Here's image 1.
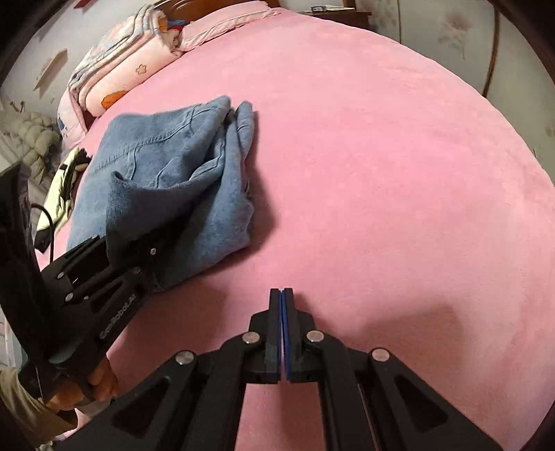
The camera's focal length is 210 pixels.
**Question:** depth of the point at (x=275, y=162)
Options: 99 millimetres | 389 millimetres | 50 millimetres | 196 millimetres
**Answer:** 196 millimetres

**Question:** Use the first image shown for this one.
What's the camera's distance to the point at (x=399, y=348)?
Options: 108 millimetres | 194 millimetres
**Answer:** 108 millimetres

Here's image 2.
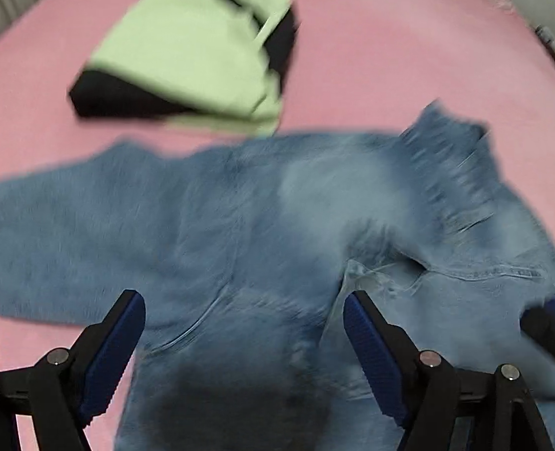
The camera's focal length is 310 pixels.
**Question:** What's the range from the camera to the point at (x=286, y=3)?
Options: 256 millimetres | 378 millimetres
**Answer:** 378 millimetres

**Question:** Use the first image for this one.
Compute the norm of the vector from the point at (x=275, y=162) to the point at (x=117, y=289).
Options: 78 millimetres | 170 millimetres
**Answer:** 170 millimetres

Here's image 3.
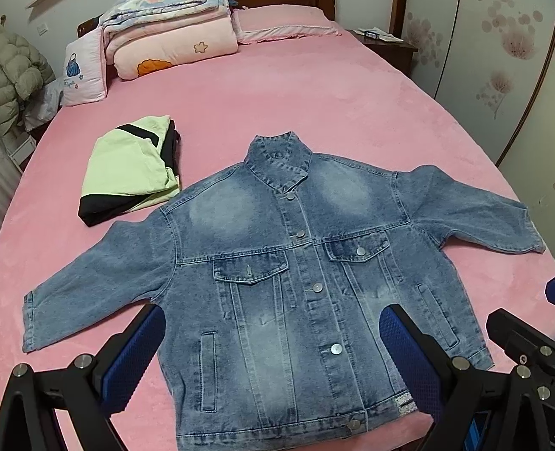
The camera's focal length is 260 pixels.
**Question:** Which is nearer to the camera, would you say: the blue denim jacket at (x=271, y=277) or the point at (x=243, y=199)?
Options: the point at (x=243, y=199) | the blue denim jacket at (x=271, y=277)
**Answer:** the blue denim jacket at (x=271, y=277)

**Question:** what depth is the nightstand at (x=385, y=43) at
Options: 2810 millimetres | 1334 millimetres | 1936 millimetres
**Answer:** 1334 millimetres

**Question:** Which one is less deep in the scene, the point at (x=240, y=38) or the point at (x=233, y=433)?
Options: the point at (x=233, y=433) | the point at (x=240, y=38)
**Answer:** the point at (x=233, y=433)

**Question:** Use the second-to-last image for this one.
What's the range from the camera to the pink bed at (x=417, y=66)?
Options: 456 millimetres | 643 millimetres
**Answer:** 456 millimetres

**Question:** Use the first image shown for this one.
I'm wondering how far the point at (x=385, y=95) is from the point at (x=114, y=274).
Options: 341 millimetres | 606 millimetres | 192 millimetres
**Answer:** 341 millimetres

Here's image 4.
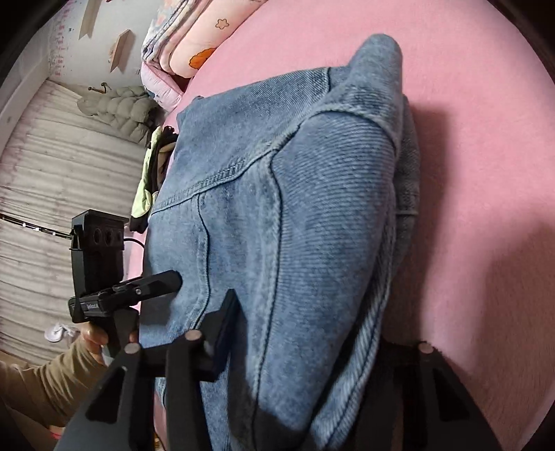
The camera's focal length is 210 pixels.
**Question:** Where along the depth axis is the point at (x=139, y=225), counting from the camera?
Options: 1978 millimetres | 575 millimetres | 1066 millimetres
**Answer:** 575 millimetres

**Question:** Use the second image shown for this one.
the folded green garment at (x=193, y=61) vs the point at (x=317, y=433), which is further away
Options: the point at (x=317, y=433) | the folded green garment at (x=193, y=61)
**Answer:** the folded green garment at (x=193, y=61)

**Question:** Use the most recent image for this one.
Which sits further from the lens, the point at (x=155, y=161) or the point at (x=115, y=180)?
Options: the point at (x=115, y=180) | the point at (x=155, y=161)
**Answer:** the point at (x=115, y=180)

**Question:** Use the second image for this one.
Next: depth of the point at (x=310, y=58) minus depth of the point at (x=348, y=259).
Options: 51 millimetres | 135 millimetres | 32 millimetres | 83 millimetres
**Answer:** 135 millimetres

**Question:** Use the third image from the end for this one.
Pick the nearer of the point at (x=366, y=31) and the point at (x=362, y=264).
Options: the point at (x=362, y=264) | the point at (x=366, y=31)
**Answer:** the point at (x=362, y=264)

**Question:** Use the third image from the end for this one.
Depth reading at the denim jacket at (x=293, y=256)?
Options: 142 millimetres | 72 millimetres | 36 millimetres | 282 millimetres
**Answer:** 282 millimetres

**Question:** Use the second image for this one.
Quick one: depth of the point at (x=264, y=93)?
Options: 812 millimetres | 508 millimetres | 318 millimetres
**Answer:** 318 millimetres

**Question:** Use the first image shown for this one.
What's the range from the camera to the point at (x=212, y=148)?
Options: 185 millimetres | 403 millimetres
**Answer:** 185 millimetres

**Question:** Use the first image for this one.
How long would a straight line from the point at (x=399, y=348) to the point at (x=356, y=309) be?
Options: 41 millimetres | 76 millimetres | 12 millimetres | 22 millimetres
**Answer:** 41 millimetres

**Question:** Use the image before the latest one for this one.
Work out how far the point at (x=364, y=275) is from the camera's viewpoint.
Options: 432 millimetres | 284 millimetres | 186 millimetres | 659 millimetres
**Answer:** 432 millimetres

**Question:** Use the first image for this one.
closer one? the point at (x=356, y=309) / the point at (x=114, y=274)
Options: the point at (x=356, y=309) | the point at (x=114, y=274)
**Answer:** the point at (x=114, y=274)

